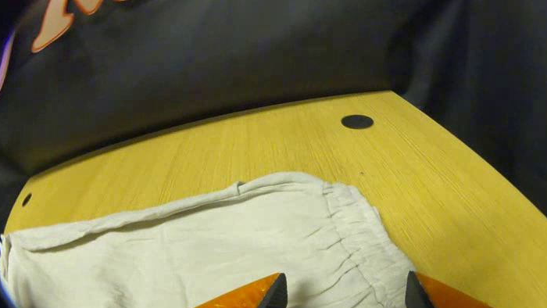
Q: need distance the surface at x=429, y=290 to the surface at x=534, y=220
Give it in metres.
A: Around 0.195 metres.
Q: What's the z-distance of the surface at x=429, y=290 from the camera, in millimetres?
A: Close to 87 millimetres.
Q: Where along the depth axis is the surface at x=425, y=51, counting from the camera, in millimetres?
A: It's about 445 millimetres away.
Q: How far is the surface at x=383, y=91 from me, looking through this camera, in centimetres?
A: That's 47.5 centimetres.
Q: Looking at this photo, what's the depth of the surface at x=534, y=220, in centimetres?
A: About 13.8 centimetres.
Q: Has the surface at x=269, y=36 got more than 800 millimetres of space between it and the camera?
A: no
